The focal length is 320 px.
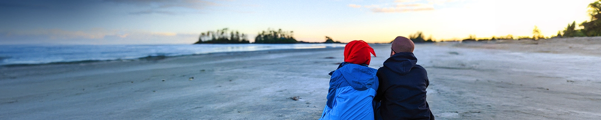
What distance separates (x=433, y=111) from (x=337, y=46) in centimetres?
4962

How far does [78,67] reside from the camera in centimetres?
1285

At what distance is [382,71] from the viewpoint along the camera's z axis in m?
2.42

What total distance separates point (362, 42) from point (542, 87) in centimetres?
512

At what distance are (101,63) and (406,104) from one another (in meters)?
15.5

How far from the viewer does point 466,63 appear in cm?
1080

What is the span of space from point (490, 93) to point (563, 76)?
3507mm

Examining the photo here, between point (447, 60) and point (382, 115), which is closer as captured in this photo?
point (382, 115)

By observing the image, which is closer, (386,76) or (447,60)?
(386,76)

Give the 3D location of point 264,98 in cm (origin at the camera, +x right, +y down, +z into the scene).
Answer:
(-56, 61, 517)

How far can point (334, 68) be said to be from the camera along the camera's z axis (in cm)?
963

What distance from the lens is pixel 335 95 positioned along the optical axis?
2515 millimetres

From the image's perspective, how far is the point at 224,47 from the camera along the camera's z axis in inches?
1685

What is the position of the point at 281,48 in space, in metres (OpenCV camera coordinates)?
(-2.00, -1.23, 35.51)

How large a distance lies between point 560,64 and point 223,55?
1699 cm

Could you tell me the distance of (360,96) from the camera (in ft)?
7.86

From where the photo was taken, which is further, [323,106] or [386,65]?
[323,106]

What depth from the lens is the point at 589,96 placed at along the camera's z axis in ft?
15.7

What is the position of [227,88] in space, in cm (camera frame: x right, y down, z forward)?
(-139, 56, 632)

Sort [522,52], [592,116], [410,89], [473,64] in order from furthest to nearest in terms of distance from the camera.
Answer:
[522,52] > [473,64] > [592,116] > [410,89]

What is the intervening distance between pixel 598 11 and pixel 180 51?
3912 centimetres

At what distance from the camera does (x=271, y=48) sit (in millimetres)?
37868

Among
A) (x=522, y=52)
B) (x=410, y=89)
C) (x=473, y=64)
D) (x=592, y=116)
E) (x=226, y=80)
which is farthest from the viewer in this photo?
(x=522, y=52)
